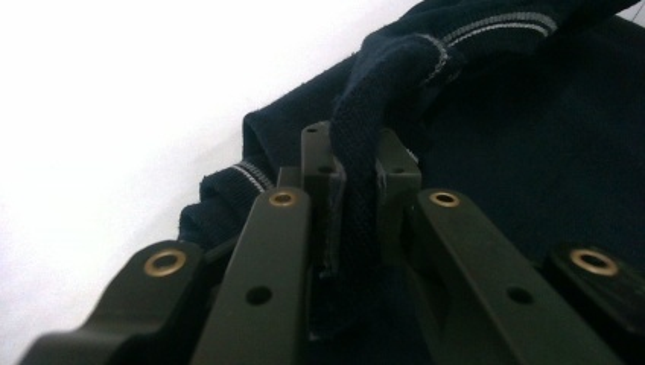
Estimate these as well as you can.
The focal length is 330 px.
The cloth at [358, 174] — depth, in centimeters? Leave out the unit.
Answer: 9.5
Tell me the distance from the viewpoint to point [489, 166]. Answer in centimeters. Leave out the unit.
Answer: 21.2
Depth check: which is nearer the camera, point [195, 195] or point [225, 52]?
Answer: point [195, 195]
